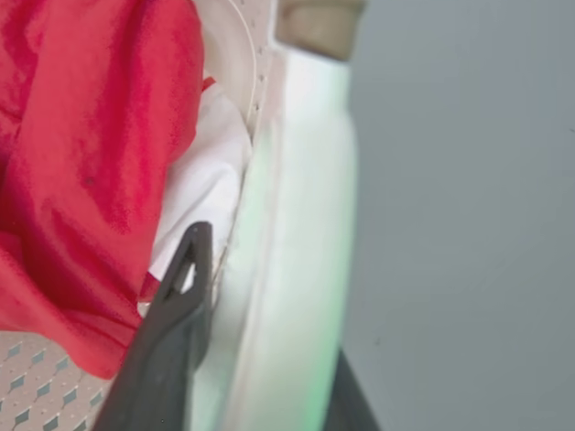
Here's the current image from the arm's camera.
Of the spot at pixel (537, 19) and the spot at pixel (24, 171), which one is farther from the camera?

The spot at pixel (537, 19).

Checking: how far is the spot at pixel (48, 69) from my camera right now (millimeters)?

163 millimeters.

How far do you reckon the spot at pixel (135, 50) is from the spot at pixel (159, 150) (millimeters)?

44 millimeters.

